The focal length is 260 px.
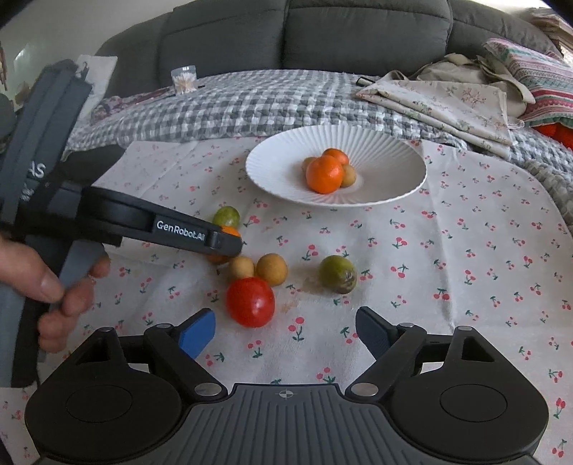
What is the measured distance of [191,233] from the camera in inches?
5.47

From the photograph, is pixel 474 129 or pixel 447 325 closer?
pixel 447 325

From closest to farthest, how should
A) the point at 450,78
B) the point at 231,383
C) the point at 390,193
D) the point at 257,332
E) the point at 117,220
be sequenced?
1. the point at 117,220
2. the point at 231,383
3. the point at 257,332
4. the point at 390,193
5. the point at 450,78

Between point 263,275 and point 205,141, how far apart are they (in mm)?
363

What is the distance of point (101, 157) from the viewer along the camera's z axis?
19.85 inches

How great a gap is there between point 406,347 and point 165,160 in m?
0.483

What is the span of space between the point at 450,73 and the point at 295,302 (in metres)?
0.680

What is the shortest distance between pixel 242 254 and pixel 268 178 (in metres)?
0.094

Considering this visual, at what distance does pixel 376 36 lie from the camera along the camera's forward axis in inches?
24.56

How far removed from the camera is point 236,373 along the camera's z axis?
16.7 centimetres

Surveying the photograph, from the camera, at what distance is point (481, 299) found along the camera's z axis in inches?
7.20

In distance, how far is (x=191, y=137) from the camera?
1.538 feet

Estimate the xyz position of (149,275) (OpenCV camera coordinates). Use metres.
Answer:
(-0.136, 0.028, 0.239)

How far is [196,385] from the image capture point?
58 millimetres

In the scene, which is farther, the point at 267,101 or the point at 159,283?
the point at 267,101

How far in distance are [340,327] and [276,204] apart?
16.4 centimetres

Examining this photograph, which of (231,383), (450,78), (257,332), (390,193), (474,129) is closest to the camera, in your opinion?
(231,383)

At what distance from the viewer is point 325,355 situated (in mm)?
172

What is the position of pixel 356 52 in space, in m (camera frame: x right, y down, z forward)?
(0.224, -0.629, 0.671)

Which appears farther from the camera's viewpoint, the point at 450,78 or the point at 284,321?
the point at 450,78

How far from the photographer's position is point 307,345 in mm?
179

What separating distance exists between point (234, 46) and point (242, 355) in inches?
40.98

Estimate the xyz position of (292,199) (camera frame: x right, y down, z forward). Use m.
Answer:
(0.005, -0.043, 0.236)
